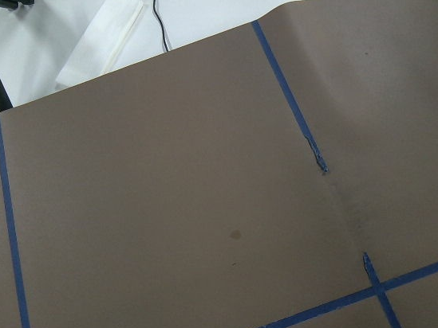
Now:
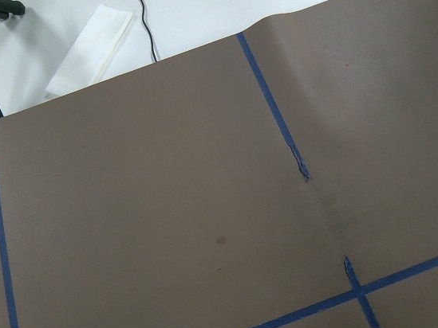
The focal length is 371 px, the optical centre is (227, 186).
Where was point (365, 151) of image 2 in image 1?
[386, 143]
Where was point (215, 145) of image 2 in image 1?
[229, 136]
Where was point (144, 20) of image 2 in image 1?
[155, 9]
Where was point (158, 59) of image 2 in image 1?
[169, 48]
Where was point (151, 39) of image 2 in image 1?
[162, 28]
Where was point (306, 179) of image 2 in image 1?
[324, 172]
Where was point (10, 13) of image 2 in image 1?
[20, 3]
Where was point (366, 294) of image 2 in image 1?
[386, 292]
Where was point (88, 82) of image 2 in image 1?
[99, 72]
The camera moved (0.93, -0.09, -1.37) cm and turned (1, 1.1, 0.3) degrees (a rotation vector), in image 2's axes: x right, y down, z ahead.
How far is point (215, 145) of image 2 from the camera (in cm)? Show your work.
Match in image 1: (229, 136)
Lens distortion: small
Corrected for the turn = (229, 136) rotated by (-1, -1.1, -0.3) degrees = (222, 143)
Shift in x = 222 - 215 = 7 px, too small to triangulate
Depth by eye ≈ 50.4 cm
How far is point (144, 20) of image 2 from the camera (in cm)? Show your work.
Match in image 1: (155, 9)
Lens distortion: small
Corrected for the turn = (155, 9) rotated by (-1, -1.1, -0.3) degrees = (147, 17)
Shift in x = 147 - 144 = 3 px, too small to triangulate
Depth by eye ≈ 70.5 cm
